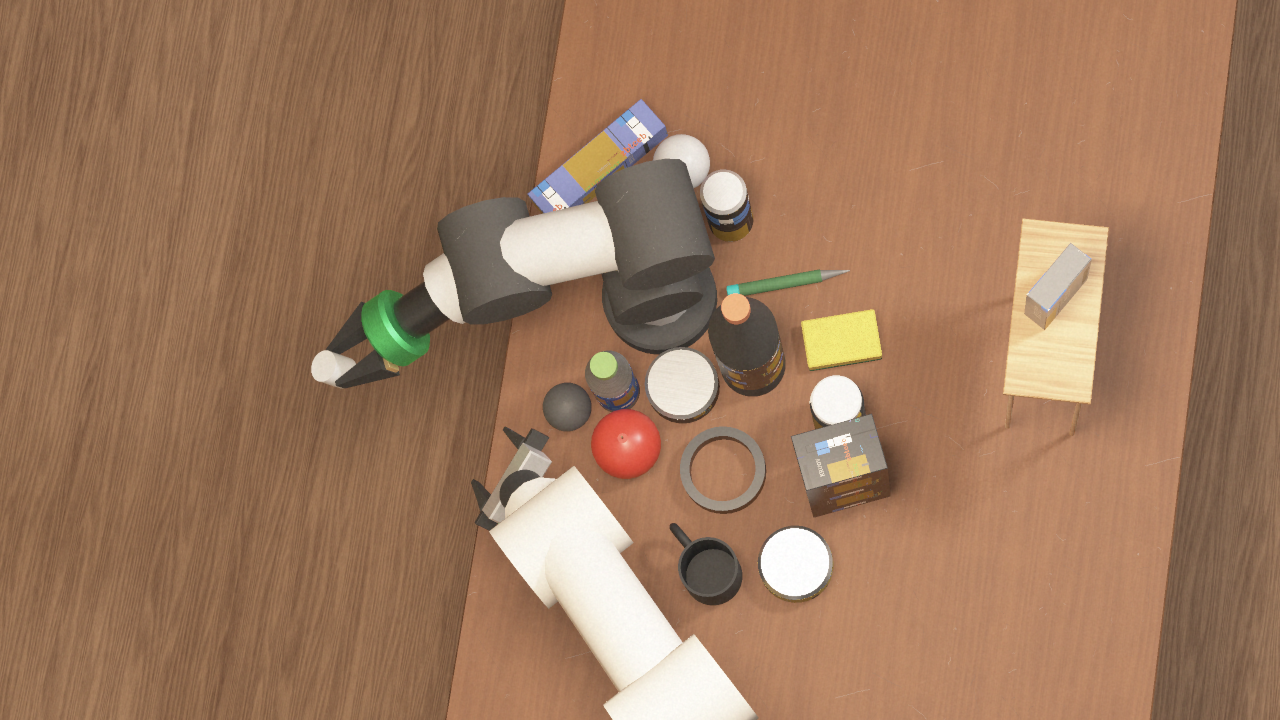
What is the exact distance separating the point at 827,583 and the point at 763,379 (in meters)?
0.243

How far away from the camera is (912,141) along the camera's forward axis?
135.65 inches

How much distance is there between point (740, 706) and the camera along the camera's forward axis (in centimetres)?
278.6

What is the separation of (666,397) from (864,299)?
26.0cm

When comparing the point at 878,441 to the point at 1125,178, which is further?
the point at 1125,178

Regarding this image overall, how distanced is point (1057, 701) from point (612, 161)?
2.643 feet

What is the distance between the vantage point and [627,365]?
10.867 feet

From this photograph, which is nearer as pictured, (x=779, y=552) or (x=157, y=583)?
(x=779, y=552)

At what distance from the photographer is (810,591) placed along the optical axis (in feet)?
10.872

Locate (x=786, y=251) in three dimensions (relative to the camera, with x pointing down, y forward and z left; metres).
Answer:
(-0.127, 3.433, -0.171)

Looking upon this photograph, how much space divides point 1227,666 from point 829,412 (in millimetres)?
957

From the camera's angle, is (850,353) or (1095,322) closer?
(1095,322)

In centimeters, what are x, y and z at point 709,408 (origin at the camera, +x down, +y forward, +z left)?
(5.6, 338.4, -8.0)

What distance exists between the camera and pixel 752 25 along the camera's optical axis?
137.57 inches

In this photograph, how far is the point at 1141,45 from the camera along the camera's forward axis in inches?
135.50

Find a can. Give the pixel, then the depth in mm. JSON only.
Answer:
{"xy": [682, 385], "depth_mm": 3377}

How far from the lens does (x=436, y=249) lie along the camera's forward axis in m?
4.171

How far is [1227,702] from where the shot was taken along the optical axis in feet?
12.899
